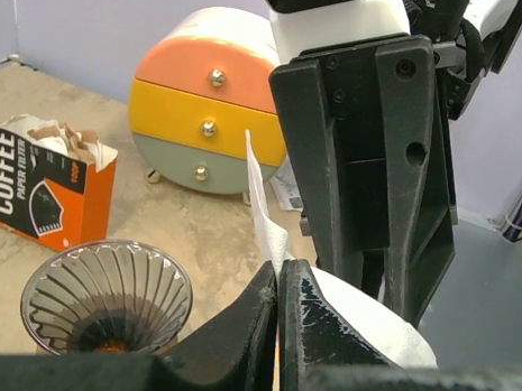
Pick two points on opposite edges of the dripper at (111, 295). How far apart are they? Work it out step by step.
Physical span ≈ 11.3 cm
Endpoints: (21, 297), (192, 295)
Span in the image = √((192 - 21)² + (297 - 295)²) = 171 px
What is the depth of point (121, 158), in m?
0.78
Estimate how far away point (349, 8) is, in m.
0.20
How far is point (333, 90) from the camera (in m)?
0.20
